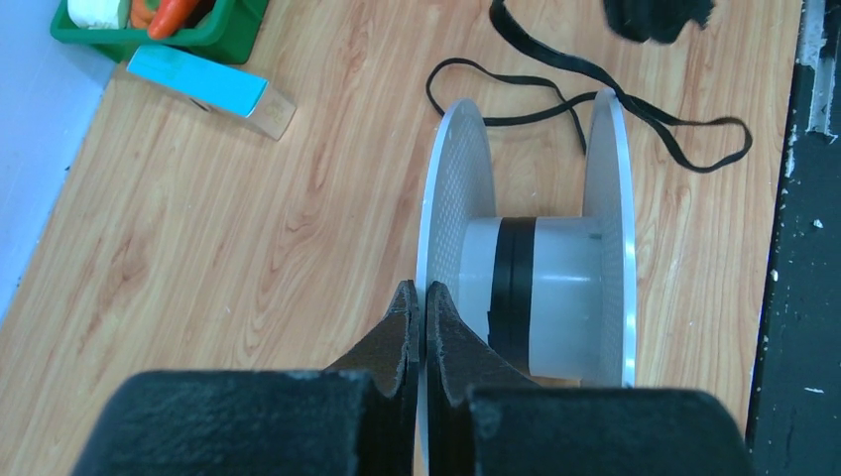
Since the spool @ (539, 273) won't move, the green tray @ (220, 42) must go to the right in the image to meet it.
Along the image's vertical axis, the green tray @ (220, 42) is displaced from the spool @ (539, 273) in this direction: up.
